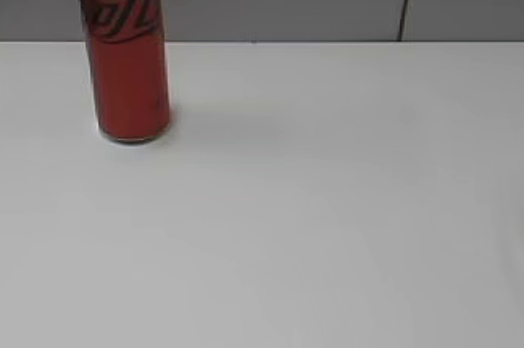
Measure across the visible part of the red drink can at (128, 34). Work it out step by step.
Real span ~ 5.2 cm
Endpoints: (87, 38), (164, 32)
Apparent span = sqrt((164 - 87)**2 + (38 - 32)**2) = 77 px
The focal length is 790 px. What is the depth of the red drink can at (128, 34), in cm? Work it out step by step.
Depth = focal length * real span / apparent span = 790 * 5.2 / 77 = 53.4 cm
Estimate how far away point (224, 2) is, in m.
0.644
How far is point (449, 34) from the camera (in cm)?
65.4
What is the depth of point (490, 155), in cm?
55.1
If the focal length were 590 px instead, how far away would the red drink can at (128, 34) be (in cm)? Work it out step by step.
Depth = focal length * real span / apparent span = 590 * 5.2 / 77 = 39.8 cm
